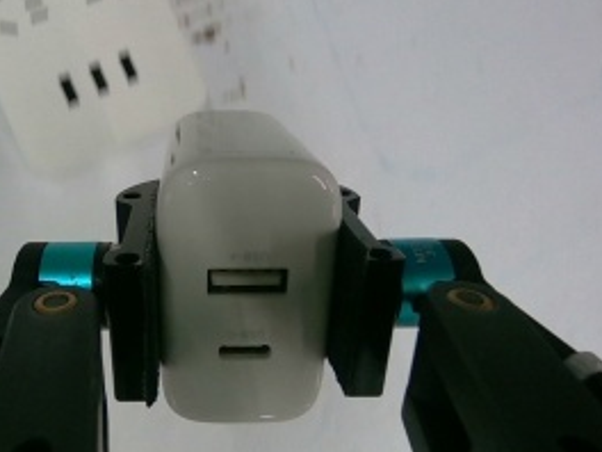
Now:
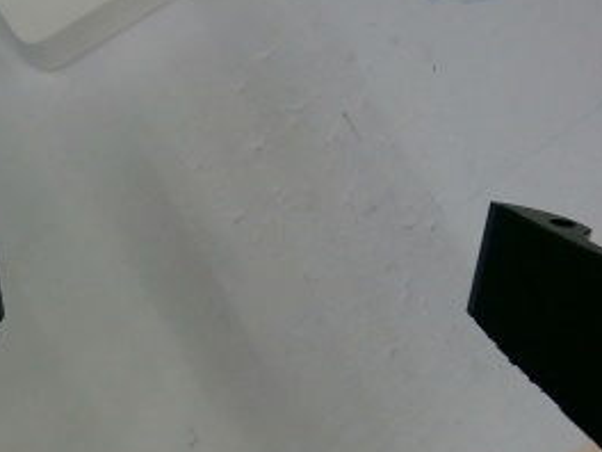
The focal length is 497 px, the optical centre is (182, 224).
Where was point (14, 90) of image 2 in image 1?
[13, 191]
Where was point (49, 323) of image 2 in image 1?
hidden
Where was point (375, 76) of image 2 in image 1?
hidden
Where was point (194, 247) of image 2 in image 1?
hidden
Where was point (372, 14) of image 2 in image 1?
[338, 173]
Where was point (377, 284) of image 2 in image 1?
hidden
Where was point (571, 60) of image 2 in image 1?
[488, 238]
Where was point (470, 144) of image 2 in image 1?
hidden
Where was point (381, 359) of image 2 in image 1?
out of view
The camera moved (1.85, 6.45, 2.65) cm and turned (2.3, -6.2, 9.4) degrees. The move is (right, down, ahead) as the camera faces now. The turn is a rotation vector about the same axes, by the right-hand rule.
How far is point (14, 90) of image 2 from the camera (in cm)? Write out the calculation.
Same point in image 1: (13, 191)
Lens distortion: small
Corrected for the turn = (13, 191) rotated by (-2.3, 6.2, -9.4) degrees = (70, 234)
Disparity in y = 234 - 90 = 144 px
Pixels from centre = 234 - 224 = 10 px
Depth = (focal length * move down - pixels from centre * move ahead) / disparity = (497 * 6.45 - 10 * 2.65) / 144 = (3205.65 - 26.5) / 144 = 3179.15 / 144 = 22.1 cm
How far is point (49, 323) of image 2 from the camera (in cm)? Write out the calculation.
Same point in image 1: hidden, so can't triangulate
Depth ~ 21.1 cm
